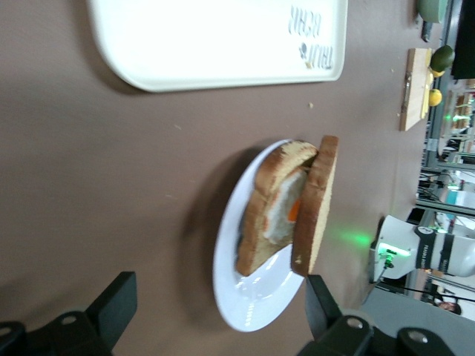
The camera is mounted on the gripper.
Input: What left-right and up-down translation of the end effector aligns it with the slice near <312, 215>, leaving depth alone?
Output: right 0.073 m, up 0.025 m
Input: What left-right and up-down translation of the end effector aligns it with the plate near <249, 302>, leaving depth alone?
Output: right 0.021 m, down 0.087 m
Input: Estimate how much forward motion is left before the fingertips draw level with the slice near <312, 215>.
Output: approx. 0.088 m
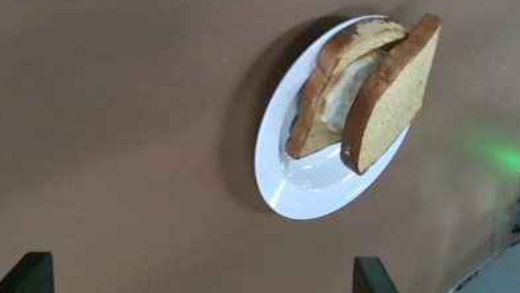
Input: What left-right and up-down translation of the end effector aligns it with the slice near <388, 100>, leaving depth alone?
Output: right 0.138 m, up 0.032 m
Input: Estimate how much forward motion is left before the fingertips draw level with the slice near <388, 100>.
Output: approx. 0.272 m
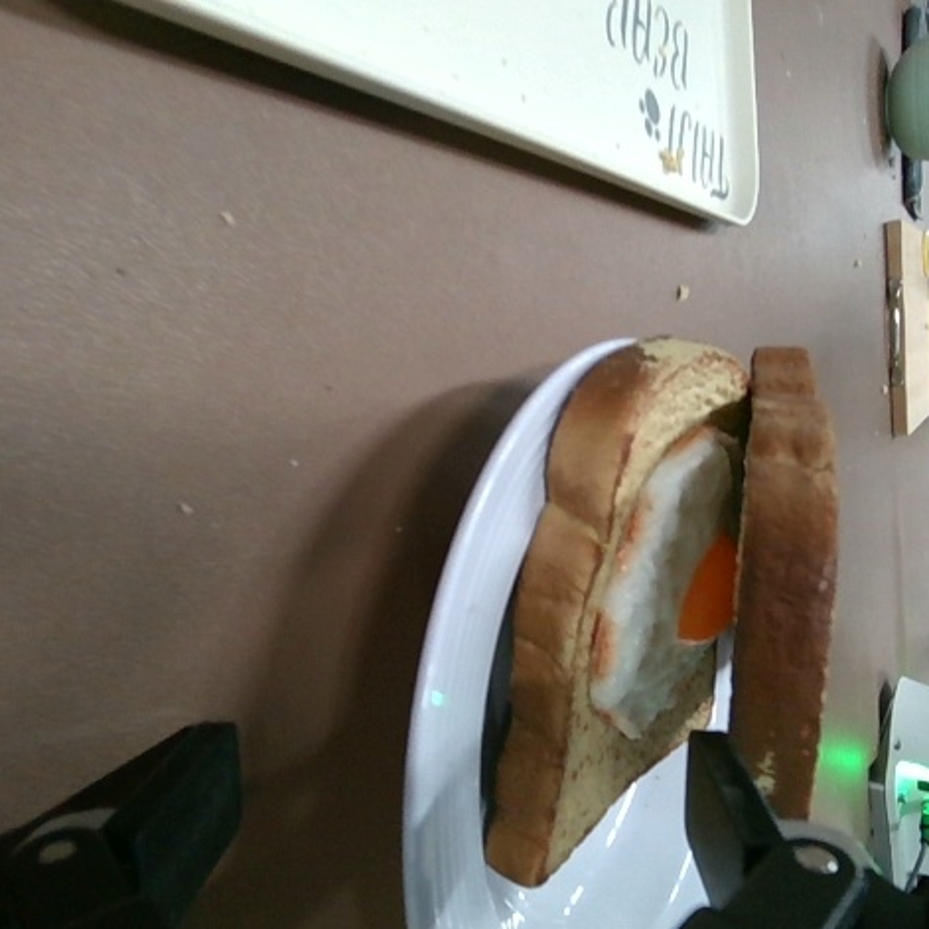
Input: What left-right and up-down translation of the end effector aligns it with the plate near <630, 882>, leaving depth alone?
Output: right 0.049 m, down 0.077 m
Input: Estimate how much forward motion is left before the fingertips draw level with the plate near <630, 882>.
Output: approx. 0.080 m
